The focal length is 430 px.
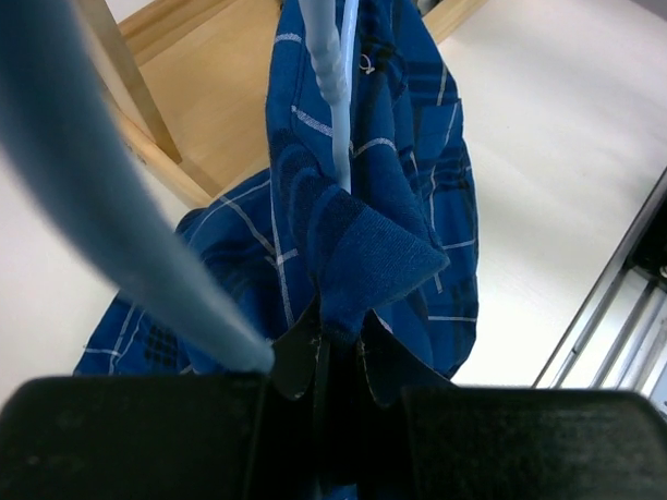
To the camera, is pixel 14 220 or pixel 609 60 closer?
pixel 14 220

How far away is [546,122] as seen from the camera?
0.491 metres

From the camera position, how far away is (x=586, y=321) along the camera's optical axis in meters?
0.413

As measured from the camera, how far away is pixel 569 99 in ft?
1.653

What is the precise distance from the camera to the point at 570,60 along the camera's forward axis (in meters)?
0.524

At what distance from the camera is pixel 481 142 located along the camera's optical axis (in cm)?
47.6

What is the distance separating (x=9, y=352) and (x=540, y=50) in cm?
66.2

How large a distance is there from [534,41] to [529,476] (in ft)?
2.048

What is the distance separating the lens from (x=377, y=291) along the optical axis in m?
0.107

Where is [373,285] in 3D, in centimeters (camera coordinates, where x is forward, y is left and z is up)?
(10.8, -1.0, -0.9)

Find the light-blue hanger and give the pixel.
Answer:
[335,93]

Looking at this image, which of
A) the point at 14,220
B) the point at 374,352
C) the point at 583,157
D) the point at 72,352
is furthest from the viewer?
the point at 583,157

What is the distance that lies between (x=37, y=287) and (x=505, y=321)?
442 mm

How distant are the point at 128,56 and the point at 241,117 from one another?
163 millimetres

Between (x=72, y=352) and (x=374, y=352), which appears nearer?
(x=374, y=352)

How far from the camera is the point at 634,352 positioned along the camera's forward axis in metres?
0.404

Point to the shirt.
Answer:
(409, 203)

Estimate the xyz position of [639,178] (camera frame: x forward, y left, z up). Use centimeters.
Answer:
(47.2, -34.6, 8.1)

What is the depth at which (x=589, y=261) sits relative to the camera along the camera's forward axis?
43.5 centimetres
